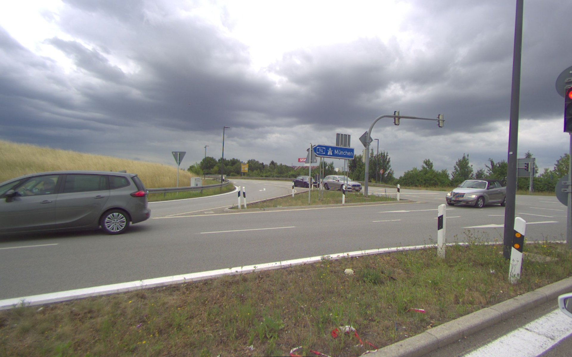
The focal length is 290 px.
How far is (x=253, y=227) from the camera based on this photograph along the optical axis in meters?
8.48

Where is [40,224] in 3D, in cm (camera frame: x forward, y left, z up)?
(693, 585, -100)

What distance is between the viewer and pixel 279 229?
8.36m

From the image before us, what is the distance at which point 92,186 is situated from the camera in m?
7.47

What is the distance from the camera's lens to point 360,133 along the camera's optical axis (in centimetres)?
2109

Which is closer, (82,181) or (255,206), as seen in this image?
(82,181)

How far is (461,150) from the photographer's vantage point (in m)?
43.7

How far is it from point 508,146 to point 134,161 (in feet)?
118

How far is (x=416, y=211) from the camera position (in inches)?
503

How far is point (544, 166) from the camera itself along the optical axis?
127 ft

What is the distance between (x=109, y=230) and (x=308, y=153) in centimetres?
1067

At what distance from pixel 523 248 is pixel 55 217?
34.6ft

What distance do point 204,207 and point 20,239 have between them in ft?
23.5

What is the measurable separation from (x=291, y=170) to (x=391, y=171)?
1244 inches

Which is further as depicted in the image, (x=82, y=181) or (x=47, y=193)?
(x=82, y=181)

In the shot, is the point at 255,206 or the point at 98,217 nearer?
the point at 98,217

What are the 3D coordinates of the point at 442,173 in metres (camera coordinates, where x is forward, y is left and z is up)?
(44.02, -23.20, 1.08)

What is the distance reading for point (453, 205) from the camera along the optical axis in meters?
15.5

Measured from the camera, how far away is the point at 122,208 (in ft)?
25.3

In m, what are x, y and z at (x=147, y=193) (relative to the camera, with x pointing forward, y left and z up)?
(8.02, 3.86, -0.34)

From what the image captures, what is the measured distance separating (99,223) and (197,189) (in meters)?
15.8

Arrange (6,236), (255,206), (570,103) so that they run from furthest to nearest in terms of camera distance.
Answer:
1. (255,206)
2. (6,236)
3. (570,103)

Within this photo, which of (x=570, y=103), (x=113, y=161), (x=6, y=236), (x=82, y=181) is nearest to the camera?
(x=570, y=103)
